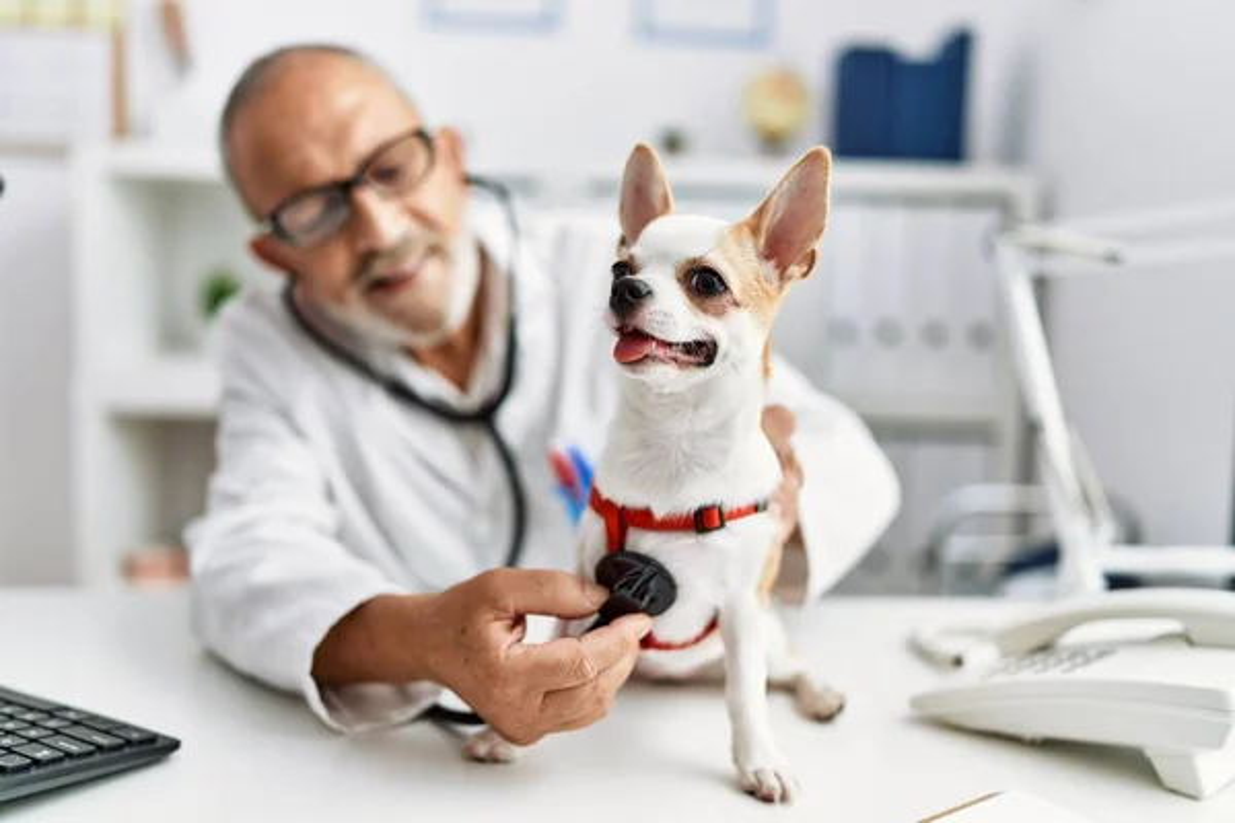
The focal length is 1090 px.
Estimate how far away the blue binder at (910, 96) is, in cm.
242.2
